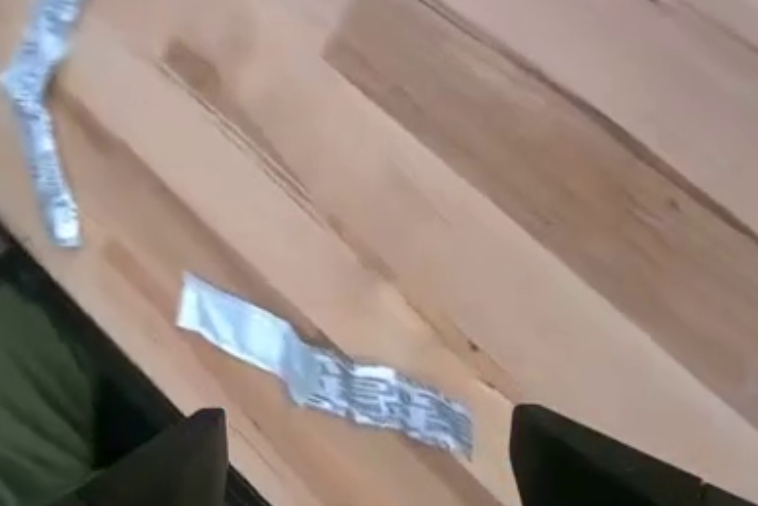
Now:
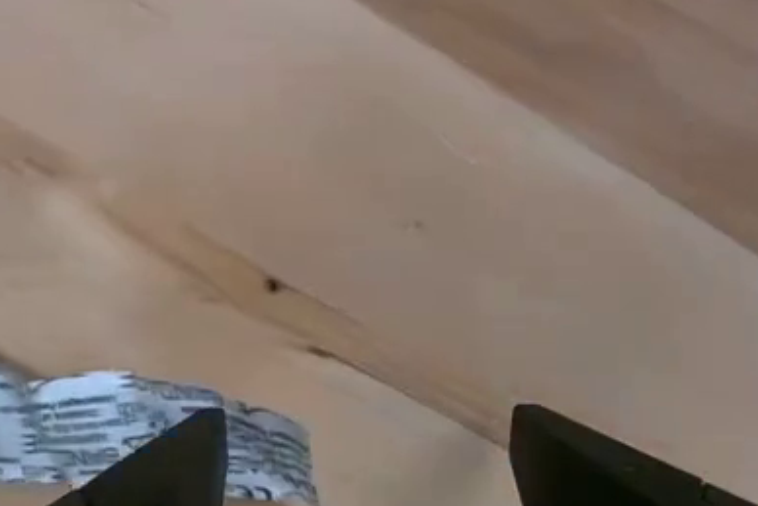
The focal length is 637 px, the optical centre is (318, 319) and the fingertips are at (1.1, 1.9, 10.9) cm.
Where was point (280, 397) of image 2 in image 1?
[464, 400]
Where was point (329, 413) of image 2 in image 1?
[486, 413]
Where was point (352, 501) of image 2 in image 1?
[486, 460]
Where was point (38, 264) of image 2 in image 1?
[368, 313]
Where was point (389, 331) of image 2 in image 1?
[524, 381]
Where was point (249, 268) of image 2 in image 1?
[465, 338]
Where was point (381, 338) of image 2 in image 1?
[519, 384]
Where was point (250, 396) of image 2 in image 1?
[451, 395]
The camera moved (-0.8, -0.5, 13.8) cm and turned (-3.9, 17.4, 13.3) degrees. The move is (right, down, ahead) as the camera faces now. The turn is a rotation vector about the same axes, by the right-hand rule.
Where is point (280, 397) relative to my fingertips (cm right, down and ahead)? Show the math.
Match in image 1: (464, 400)
Lens distortion: small
Without the rotation = (464, 400) rotated by (3.9, -17.4, -13.3) degrees = (279, 342)
Parallax in y = 342 - 397 = -55 px
Pixels from centre = 342 - 319 = 23 px
Depth = (focal length · move down - pixels from centre · move ahead) / parallax = (637 · (-0.5) - 23 · 13.8) / (-55) = (-318.5 - 317.4) / (-55) = -635.9 / (-55) = 11.6 cm
Right of the camera = (x - centre x) · depth / focal length = (280 - 318) · 11.6 / 637 = -0.7 cm
Down from the camera = (y - centre y) · depth / focal length = (397 - 319) · 11.6 / 637 = 1.4 cm
Offset = (right, down, depth) - fingertips = (-0.7, 1.4, 11.6) - (1.1, 1.9, 10.9) = (-1.8, -0.5, 0.7) cm
Is that point where the fingertips would close? maybe
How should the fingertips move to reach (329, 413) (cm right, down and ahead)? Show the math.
Match in image 1: (486, 413)
Lens distortion: small
Without the rotation = (486, 413) rotated by (3.9, -17.4, -13.3) degrees = (301, 349)
Parallax in y = 349 - 413 = -64 px
Pixels from centre = 349 - 319 = 30 px
Depth = (focal length · move down - pixels from centre · move ahead) / parallax = (637 · (-0.5) - 30 · 13.8) / (-64) = (-318.5 - 414) / (-64) = -732.5 / (-64) = 11.4 cm
Right of the camera = (x - centre x) · depth / focal length = (329 - 318) · 11.4 / 637 = 0.2 cm
Down from the camera = (y - centre y) · depth / focal length = (413 - 319) · 11.4 / 637 = 1.7 cm
Offset = (right, down, depth) - fingertips = (0.2, 1.7, 11.4) - (1.1, 1.9, 10.9) = (-0.9, -0.2, 0.5) cm
Is that point where the fingertips would close? maybe
